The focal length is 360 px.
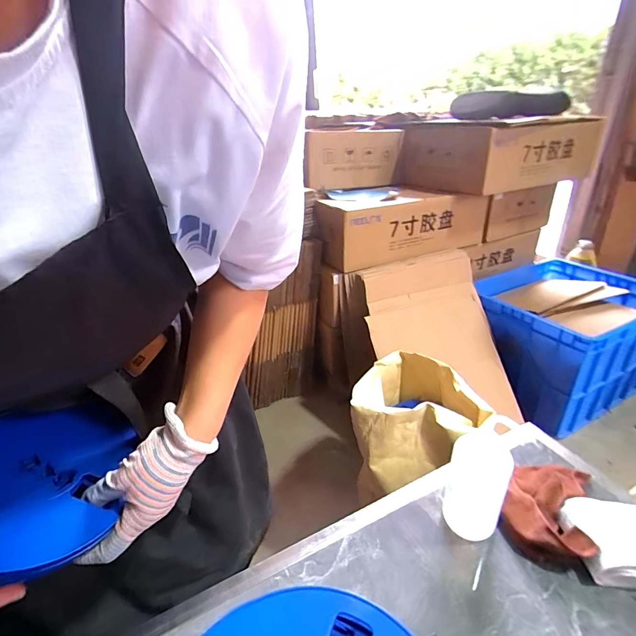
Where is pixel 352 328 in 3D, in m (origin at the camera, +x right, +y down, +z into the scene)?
(0.113, 0.033, 1.185)

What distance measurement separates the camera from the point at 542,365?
114.5 cm

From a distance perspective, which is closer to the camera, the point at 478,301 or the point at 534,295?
the point at 478,301

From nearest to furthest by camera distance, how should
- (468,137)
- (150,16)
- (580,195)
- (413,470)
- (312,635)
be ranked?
(150,16) → (312,635) → (413,470) → (468,137) → (580,195)

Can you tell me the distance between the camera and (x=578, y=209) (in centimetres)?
208.4

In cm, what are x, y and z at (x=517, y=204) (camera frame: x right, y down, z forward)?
(73.3, -41.5, 133.9)

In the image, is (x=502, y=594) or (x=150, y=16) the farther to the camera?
(x=502, y=594)

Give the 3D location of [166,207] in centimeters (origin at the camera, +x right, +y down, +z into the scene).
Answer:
(-8.7, -6.4, 21.0)

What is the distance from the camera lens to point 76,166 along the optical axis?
17.3cm

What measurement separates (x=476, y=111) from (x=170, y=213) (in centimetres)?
135.6

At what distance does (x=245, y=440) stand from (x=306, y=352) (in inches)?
31.09

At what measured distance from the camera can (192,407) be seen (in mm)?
362

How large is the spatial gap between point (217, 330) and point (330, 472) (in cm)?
91.9

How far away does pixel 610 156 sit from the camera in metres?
1.807

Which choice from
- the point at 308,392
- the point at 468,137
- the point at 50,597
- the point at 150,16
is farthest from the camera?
the point at 308,392

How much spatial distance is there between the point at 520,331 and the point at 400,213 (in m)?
0.547

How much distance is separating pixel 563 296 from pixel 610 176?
0.819 m

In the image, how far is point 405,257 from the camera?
1.210 m

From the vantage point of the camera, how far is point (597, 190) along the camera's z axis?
184.4 cm

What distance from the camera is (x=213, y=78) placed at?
7.14 inches

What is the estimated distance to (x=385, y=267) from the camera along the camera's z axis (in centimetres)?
119.2

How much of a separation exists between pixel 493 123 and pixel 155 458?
128.7cm

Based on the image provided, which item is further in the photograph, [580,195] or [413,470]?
[580,195]
